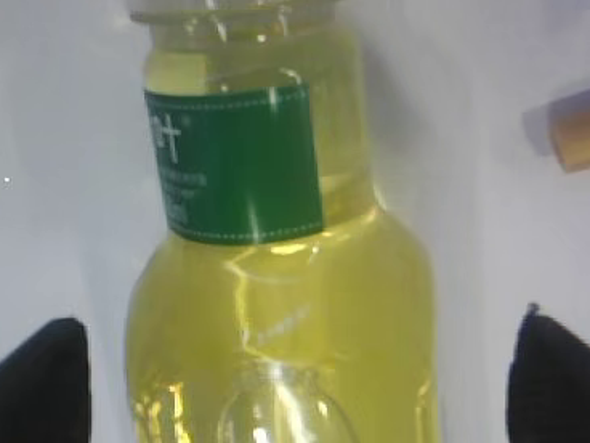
- The spot at <555, 121> nearer to the lens than the bottle seen at <276, 336>? Reply YES or NO.
- NO
- please estimate depth for the spot at <206, 10>
- approx. 12.4 cm
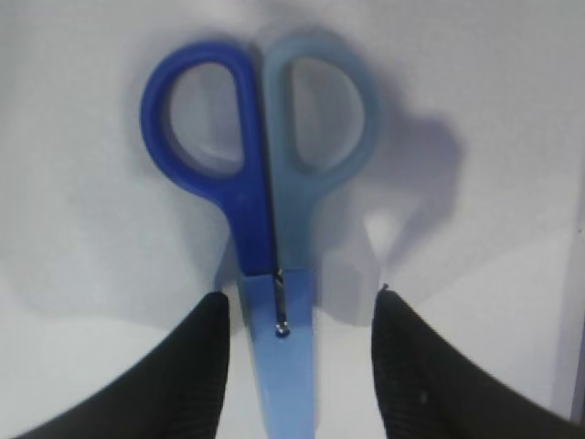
- The spot at <197, 415> nearer to the lens than the spot at <54, 375>? Reply YES or NO.
- YES
- please estimate depth for the spot at <93, 226>
- approx. 10.9 cm
